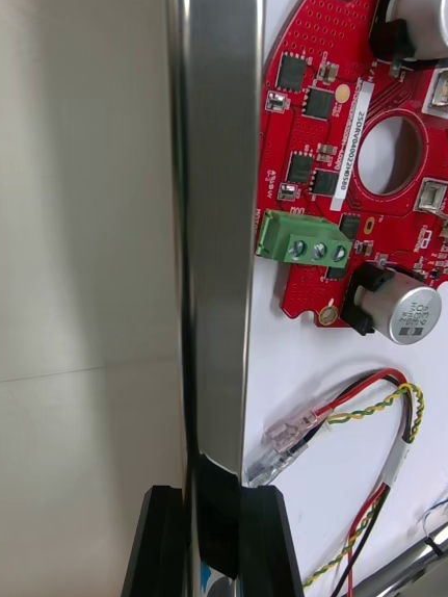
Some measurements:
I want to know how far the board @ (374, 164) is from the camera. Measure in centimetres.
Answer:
13.5
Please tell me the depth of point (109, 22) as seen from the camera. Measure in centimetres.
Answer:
9.1
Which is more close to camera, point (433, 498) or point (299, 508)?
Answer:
point (299, 508)
